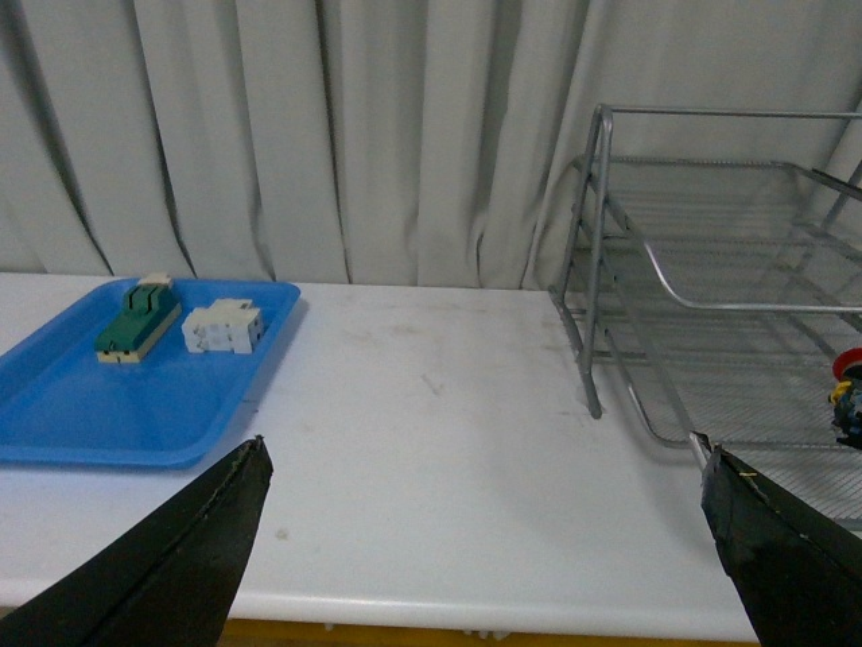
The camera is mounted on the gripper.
depth reading for the rack at <756, 241> (cm): 68.0
the white component at <229, 324> width (cm): 8.3
the blue tray at <76, 410> observed depth (cm): 51.4
